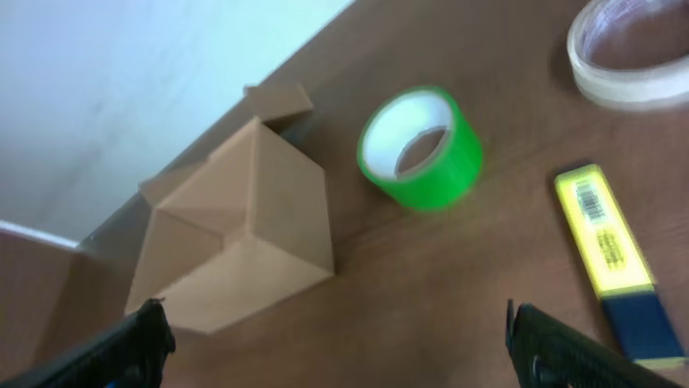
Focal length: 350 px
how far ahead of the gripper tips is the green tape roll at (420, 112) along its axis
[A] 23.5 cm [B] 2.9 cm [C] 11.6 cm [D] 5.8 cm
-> A
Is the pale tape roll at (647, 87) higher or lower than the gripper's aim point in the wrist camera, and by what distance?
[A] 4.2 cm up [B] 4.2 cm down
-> A
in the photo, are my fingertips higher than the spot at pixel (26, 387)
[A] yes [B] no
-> A
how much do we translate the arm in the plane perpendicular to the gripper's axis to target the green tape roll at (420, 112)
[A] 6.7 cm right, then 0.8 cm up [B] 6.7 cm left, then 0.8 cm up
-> A
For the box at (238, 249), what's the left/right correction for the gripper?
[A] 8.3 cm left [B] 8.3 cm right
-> A
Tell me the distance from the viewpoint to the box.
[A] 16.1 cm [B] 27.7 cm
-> B
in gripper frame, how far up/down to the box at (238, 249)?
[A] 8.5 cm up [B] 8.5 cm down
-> B
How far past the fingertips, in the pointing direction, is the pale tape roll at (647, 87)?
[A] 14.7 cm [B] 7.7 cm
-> A
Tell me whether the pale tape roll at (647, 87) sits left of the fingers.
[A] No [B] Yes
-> A
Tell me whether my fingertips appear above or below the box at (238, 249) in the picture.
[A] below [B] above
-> A
